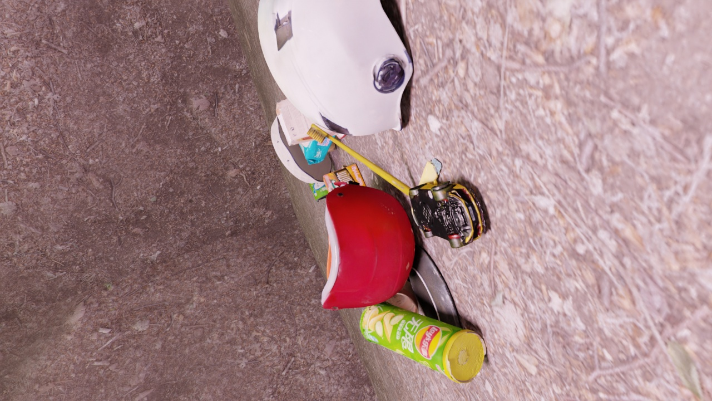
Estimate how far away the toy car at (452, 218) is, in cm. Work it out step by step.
Opposite edges: (411, 213), (485, 213)
True size ≈ 8.6 cm
Apparent size = 485 - 411 = 74 px
Focal length ≈ 510 px
Depth = focal length · true size / apparent size = 510 · 8.6 / 74 = 59.3 cm
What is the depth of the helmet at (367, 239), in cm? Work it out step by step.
Opposite edges: (362, 185), (362, 307)
True size ≈ 20.1 cm
Apparent size = 307 - 185 = 122 px
Depth = focal length · true size / apparent size = 510 · 20.1 / 122 = 84.0 cm
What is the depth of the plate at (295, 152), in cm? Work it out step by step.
Opposite edges: (270, 128), (330, 171)
True size ≈ 18.6 cm
Apparent size = √((330 - 270)² + (171 - 128)²) = 74 px
Depth = focal length · true size / apparent size = 510 · 18.6 / 74 = 128.2 cm
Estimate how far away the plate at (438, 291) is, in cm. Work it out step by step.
Opposite edges: (418, 246), (453, 325)
True size ≈ 14.4 cm
Apparent size = √((453 - 418)² + (325 - 246)²) = 86 px
Depth = focal length · true size / apparent size = 510 · 14.4 / 86 = 85.4 cm
